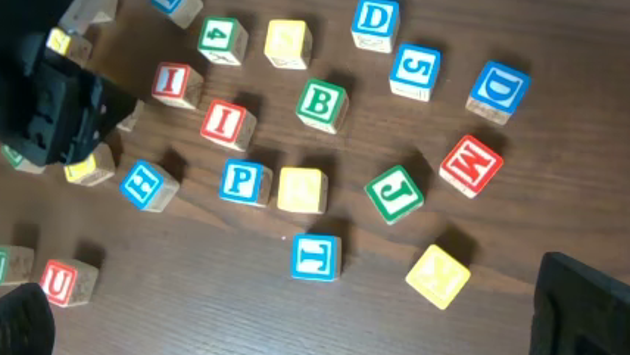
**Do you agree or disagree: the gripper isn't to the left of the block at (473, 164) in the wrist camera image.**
disagree

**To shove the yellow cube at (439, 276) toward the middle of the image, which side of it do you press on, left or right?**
right

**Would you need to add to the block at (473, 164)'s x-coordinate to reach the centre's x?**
no

